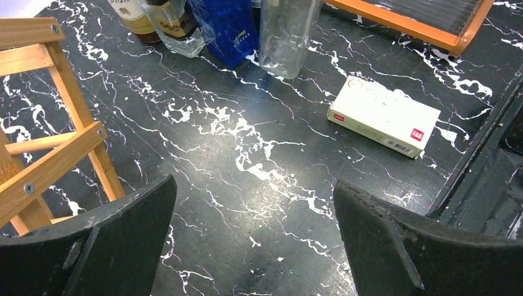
distance, fingertips to the blue bottle (meters): 0.247
